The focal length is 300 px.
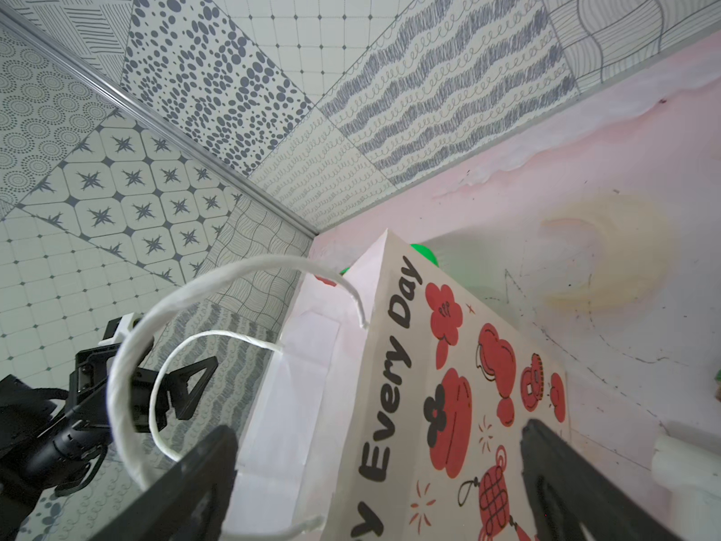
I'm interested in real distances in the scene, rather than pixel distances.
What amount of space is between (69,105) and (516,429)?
3.371 ft

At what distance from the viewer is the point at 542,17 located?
417 mm

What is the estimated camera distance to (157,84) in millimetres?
722

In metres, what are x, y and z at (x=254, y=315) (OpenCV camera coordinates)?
(-0.306, 0.121, 0.902)

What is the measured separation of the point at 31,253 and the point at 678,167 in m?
1.055

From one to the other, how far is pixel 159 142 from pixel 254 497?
35.36 inches

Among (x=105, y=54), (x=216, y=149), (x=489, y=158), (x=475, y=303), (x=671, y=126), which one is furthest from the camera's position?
(x=216, y=149)

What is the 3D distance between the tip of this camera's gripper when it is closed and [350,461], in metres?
0.049

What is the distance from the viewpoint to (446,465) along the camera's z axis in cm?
17.7

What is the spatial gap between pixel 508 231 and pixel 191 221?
2.579 ft

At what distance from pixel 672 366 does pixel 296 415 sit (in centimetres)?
32.2

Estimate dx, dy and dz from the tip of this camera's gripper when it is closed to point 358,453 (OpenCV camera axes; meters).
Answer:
(-0.006, 0.028, 0.042)

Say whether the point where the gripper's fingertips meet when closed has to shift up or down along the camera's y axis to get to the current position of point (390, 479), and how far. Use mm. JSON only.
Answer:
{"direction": "down", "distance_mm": 45}

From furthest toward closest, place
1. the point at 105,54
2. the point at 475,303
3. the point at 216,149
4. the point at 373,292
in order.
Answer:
the point at 216,149, the point at 105,54, the point at 475,303, the point at 373,292

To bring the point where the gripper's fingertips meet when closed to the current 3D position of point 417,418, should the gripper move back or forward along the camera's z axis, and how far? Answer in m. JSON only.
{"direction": "forward", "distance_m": 0.071}

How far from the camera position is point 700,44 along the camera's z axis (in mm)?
355

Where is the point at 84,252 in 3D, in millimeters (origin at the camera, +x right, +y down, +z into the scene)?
(-595, -36, 682)

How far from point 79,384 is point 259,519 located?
26.0 cm

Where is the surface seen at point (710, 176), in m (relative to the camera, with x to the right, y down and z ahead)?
(0.360, -0.089, 0.291)

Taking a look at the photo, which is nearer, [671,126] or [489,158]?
[671,126]

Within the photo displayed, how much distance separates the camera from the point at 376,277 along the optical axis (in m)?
0.172

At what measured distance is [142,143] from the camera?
0.795 meters

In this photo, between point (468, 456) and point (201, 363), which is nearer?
point (468, 456)

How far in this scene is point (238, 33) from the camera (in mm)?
567

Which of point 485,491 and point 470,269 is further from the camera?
point 470,269

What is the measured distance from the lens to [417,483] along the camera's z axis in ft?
0.522

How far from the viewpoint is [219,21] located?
0.558 meters
